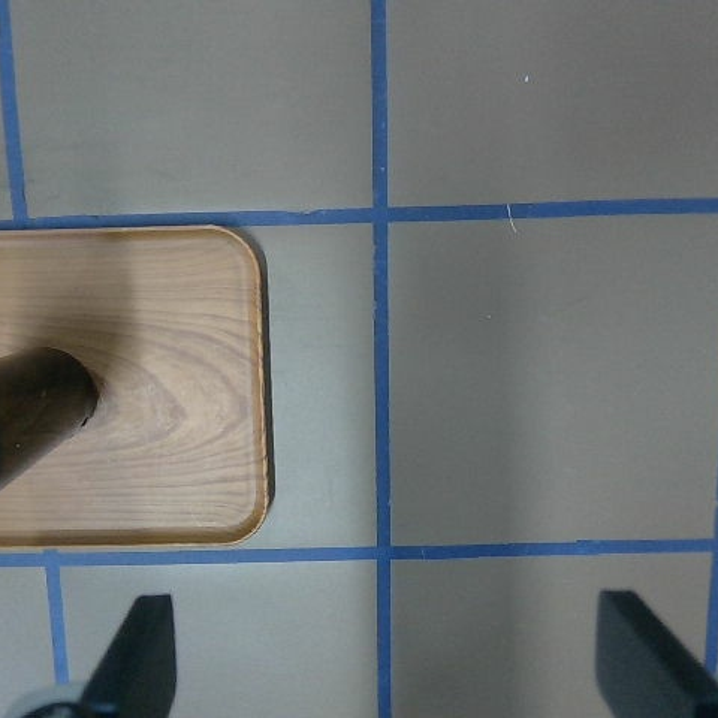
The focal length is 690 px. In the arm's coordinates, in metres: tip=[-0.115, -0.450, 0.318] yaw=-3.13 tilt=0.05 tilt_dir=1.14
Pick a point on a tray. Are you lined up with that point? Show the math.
Tray: pixel (154, 305)
Spot straight below the gripper: (354, 374)
Error right in the picture ≈ -0.137 m
Error up in the picture ≈ 0.049 m
Picture right, in the arm's axes = (cos(yaw), sin(yaw)) = (cos(-3.13), sin(-3.13)) = (-1.000, -0.012)
Picture up, in the arm's axes = (-sin(yaw), cos(yaw)) = (0.012, -1.000)
Move = error right × picture right + error up × picture up = -0.137 × (-1.000, -0.012) + 0.049 × (0.012, -1.000) = (0.138, -0.047) m
Goal = tip + move = (-0.115, -0.450) + (0.138, -0.047) = (0.023, -0.497) m
Length of the move = √(0.138² + (-0.047)²) = 0.146 m
Lined up (within 0.02 m)? 0.146 ≥ 0.02, so no
